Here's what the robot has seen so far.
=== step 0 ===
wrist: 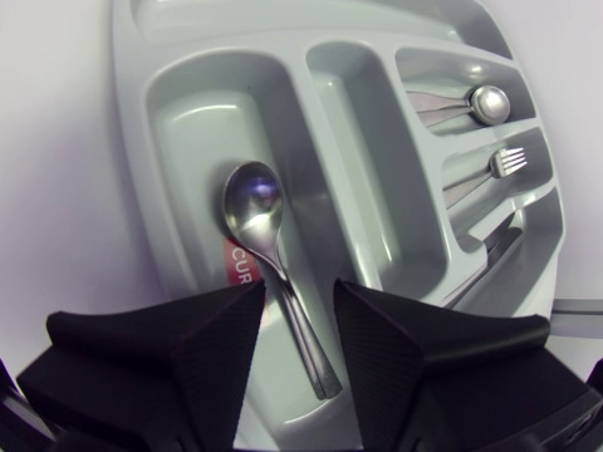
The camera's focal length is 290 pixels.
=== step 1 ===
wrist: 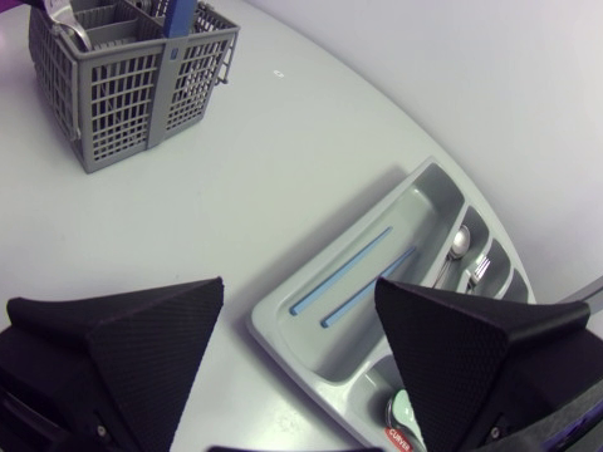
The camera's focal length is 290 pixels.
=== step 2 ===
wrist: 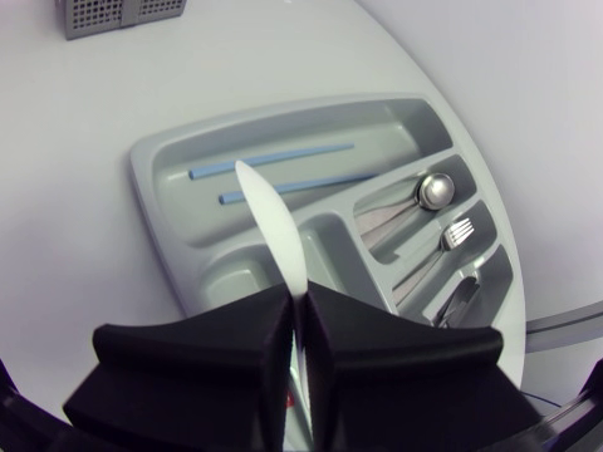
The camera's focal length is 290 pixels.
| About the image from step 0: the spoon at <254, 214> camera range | 11 cm |
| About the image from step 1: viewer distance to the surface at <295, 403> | 18 cm |
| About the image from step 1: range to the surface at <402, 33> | 51 cm |
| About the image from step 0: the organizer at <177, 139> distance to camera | 12 cm |
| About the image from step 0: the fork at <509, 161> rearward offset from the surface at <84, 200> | 14 cm |
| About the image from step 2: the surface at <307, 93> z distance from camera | 30 cm |
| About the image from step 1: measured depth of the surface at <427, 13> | 45 cm |
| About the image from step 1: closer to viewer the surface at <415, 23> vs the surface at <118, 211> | The surface at <118, 211> |
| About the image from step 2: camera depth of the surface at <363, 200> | 22 cm |
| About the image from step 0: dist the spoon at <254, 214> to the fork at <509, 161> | 28 cm |
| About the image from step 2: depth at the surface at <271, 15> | 33 cm |
